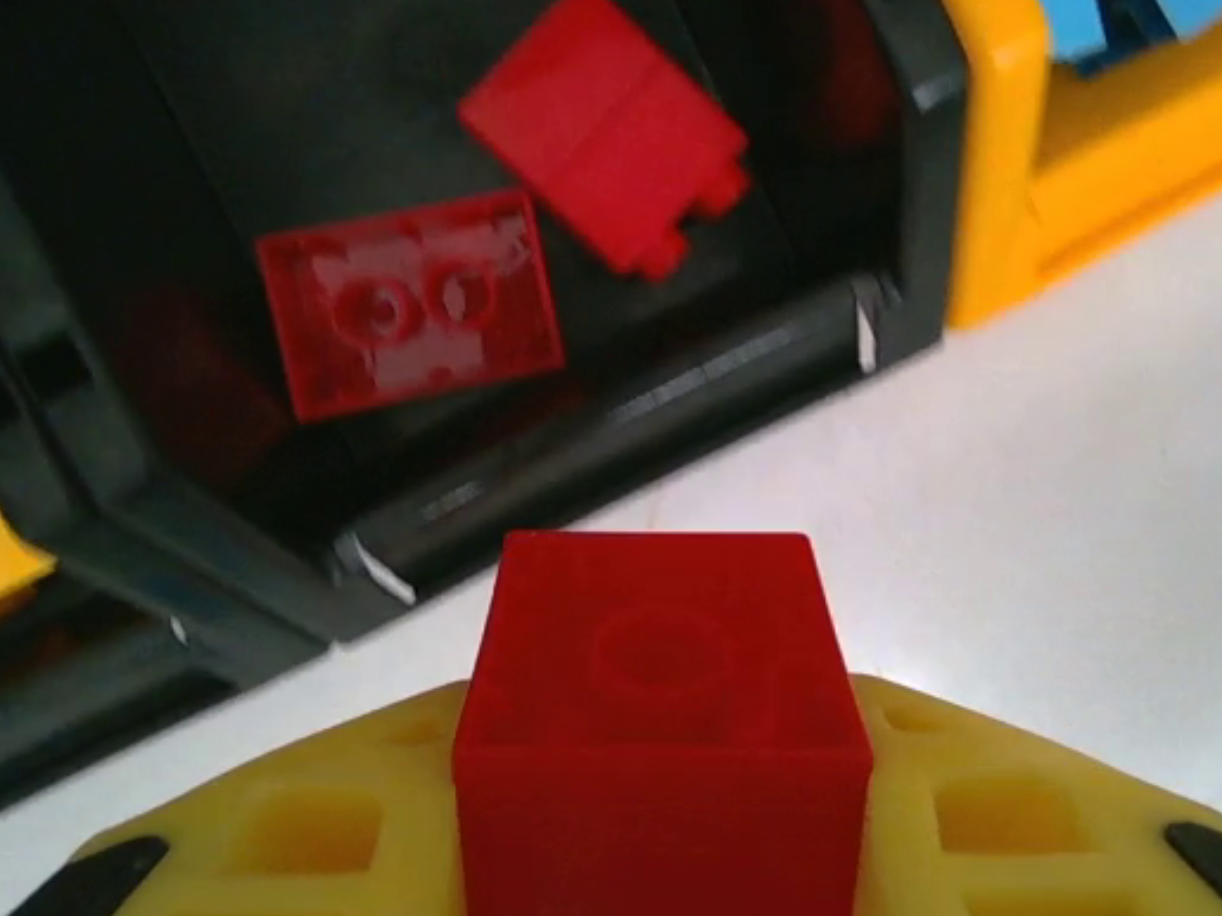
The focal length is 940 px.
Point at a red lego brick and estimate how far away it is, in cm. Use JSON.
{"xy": [663, 753], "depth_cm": 6.5}
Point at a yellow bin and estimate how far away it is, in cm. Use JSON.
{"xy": [1076, 162], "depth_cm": 15.2}
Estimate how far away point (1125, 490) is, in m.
0.207
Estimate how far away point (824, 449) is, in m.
0.199
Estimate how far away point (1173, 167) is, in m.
0.162
